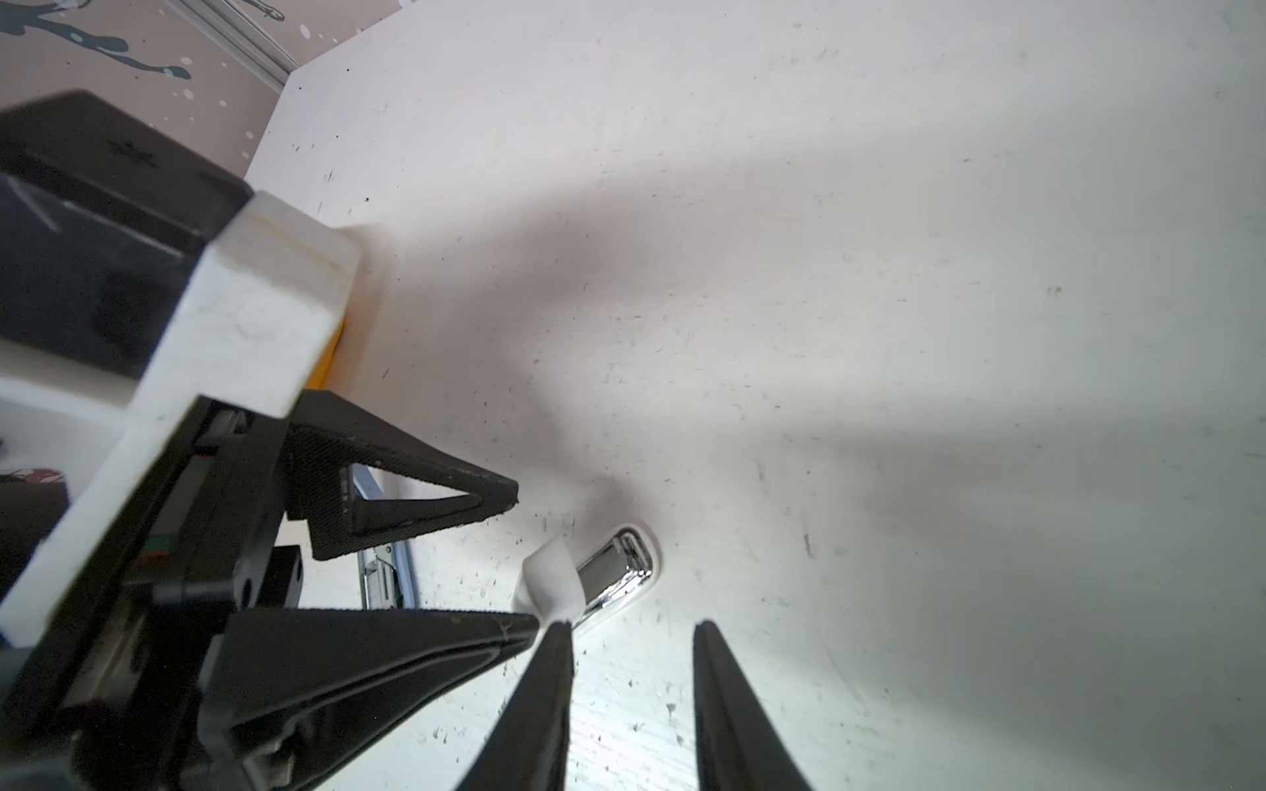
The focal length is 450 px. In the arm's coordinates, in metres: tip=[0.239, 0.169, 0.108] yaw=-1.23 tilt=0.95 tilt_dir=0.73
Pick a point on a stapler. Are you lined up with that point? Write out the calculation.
Stapler: pixel (617, 569)
Spot straight below the gripper: (742, 614)
Offset right in the image ≈ -0.048 m
Offset up in the image ≈ 0.016 m
Image right, in the arm's axes = (cos(yaw), sin(yaw)) = (cos(-1.23), sin(-1.23)) = (0.334, -0.942)
Image up, in the arm's axes = (-sin(yaw), cos(yaw)) = (0.942, 0.334)
Move = offset right × image right + offset up × image up = -0.048 × (0.334, -0.942) + 0.016 × (0.942, 0.334) = (-0.001, 0.051) m
New position = tip + move = (0.239, 0.169) + (-0.001, 0.051) = (0.238, 0.220) m
Distance to move = √((-0.001)² + 0.051²) = 0.051 m
Lined up (within 0.02 m)? 0.051 ≥ 0.02, so no
